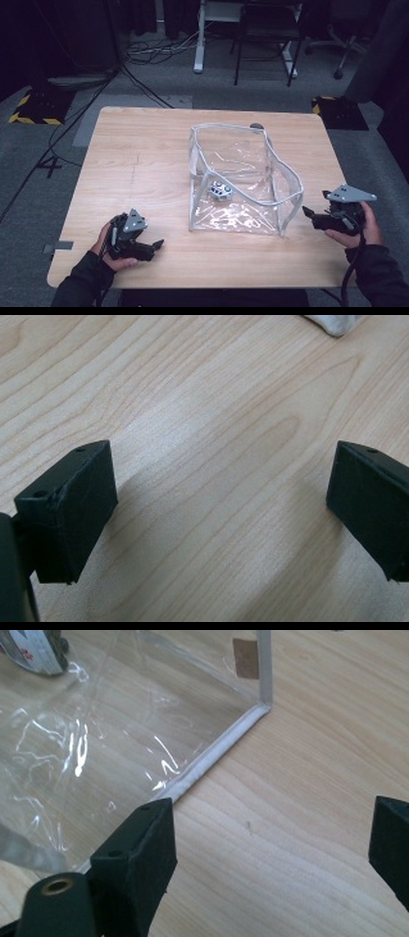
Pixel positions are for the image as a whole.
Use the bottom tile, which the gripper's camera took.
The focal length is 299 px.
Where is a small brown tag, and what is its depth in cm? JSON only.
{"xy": [245, 657], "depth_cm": 21.8}
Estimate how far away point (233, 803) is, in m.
0.200
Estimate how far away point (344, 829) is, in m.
0.205
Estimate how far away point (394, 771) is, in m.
0.242
